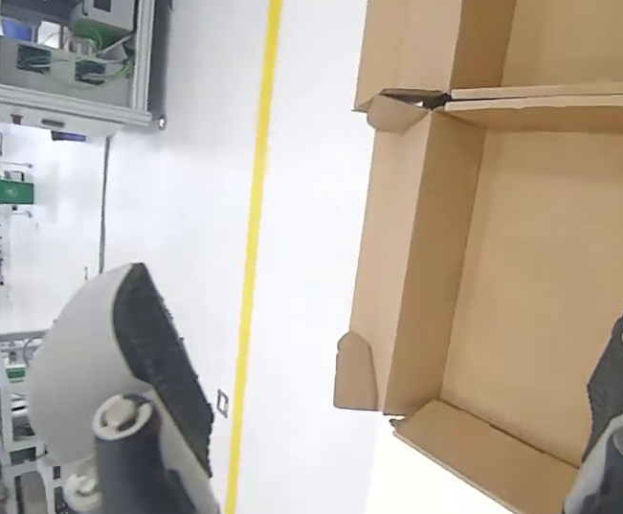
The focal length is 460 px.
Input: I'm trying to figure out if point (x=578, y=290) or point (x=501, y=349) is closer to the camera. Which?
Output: point (x=578, y=290)
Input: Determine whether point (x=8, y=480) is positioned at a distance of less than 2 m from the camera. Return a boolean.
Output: False
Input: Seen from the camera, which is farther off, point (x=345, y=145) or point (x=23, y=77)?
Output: point (x=23, y=77)
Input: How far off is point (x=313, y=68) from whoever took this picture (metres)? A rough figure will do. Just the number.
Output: 1.8
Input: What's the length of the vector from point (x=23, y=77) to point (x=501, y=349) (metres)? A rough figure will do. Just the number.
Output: 3.0
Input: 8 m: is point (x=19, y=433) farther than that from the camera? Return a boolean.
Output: False
